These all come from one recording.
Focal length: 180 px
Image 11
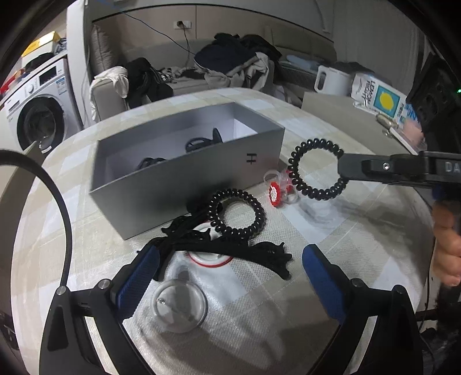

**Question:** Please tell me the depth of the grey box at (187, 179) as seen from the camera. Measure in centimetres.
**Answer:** around 14.2 cm

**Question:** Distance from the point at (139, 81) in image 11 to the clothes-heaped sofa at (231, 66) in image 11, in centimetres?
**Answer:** around 63.4 cm

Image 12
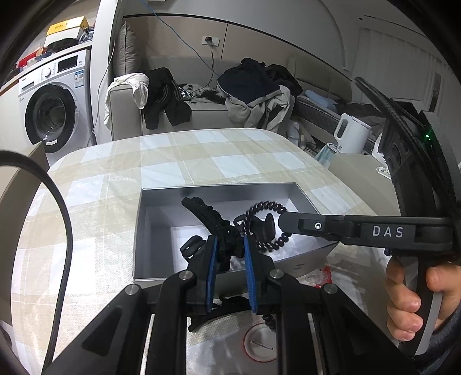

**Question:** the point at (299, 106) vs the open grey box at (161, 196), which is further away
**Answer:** the point at (299, 106)

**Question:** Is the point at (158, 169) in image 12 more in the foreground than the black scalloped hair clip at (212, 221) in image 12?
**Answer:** no

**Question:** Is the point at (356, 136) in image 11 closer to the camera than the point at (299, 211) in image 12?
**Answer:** no

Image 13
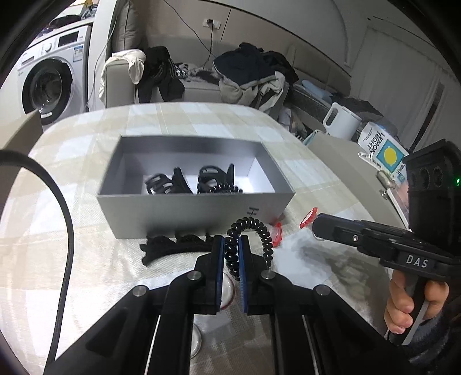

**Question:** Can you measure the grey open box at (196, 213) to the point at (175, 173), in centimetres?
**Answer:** around 8.7 cm

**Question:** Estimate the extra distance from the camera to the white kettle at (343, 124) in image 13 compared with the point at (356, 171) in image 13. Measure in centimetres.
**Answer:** around 40.8 cm

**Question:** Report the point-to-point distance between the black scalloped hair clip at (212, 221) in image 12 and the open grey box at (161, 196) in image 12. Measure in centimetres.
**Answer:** around 6.8 cm

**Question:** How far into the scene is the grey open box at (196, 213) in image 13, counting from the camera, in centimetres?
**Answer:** around 15.5 cm

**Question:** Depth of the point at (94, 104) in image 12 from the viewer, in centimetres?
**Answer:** around 78.5 cm

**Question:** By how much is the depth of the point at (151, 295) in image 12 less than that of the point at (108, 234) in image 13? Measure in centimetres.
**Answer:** 8.5 cm

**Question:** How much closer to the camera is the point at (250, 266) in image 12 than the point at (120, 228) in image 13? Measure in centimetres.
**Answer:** 5.6 cm

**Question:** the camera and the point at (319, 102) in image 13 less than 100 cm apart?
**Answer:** no

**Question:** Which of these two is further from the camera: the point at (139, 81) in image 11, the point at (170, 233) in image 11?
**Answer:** the point at (139, 81) in image 11

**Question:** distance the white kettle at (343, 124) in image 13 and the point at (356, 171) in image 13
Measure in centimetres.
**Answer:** around 60.3 cm

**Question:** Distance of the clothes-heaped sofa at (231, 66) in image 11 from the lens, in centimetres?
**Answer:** around 100.7 cm

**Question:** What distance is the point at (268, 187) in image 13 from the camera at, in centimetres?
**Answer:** around 21.8 cm

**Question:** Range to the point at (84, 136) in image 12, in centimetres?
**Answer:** around 84.2 cm

